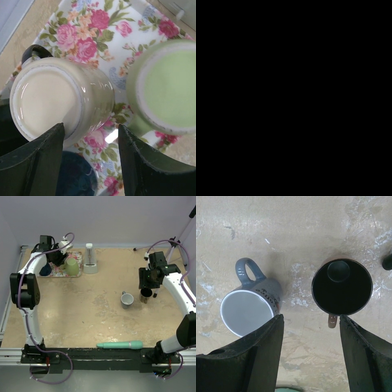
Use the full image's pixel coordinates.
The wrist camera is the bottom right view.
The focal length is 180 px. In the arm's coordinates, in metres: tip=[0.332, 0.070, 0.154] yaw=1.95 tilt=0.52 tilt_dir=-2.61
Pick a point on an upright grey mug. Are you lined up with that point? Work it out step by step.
Upright grey mug: at (248, 306)
Where the gripper would land: (315, 304)
Error right in the image ~ -0.081 m
Error up in the image ~ -0.006 m
Image right, in the arm's axes = (cos(yaw), sin(yaw)) = (cos(1.95), sin(1.95)) = (-0.370, 0.929)
Image up, in the arm's axes = (-sin(yaw), cos(yaw)) = (-0.929, -0.370)
Move = error right * image right + error up * image up = -0.081 * (-0.370, 0.929) + (-0.006) * (-0.929, -0.370) = (0.036, -0.073) m
Target = tip + move = (0.332, 0.070) + (0.036, -0.073) = (0.368, -0.003) m
Length of the move = sqrt(0.036**2 + (-0.073)**2) = 0.081 m
Lined up (within 0.02 m)? 0.081 >= 0.02, so no
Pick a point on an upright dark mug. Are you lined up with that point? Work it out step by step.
Upright dark mug: at (341, 286)
Where the gripper would land: (315, 304)
Error right in the image ~ 0.034 m
Error up in the image ~ 0.002 m
Image right, in the arm's axes = (cos(yaw), sin(yaw)) = (cos(1.95), sin(1.95)) = (-0.370, 0.929)
Image up, in the arm's axes = (-sin(yaw), cos(yaw)) = (-0.929, -0.370)
Move = error right * image right + error up * image up = 0.034 * (-0.370, 0.929) + 0.002 * (-0.929, -0.370) = (-0.014, 0.031) m
Target = tip + move = (0.332, 0.070) + (-0.014, 0.031) = (0.318, 0.101) m
Length of the move = sqrt((-0.014)**2 + 0.031**2) = 0.034 m
Lined up (within 0.02 m)? 0.034 >= 0.02, so no
